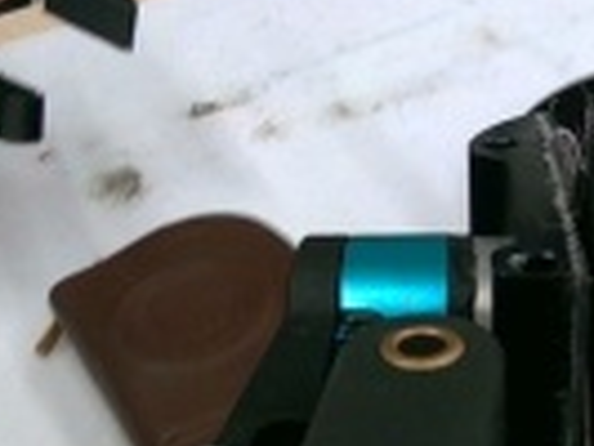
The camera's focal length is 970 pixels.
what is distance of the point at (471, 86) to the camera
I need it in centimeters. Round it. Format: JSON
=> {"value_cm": 49}
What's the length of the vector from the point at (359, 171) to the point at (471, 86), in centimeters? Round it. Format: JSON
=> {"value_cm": 8}
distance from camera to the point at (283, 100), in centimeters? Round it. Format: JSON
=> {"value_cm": 51}
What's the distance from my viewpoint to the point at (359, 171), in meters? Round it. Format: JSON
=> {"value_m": 0.45}
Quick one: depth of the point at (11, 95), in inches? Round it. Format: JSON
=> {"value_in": 14}
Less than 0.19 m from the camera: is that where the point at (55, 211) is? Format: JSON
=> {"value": false}
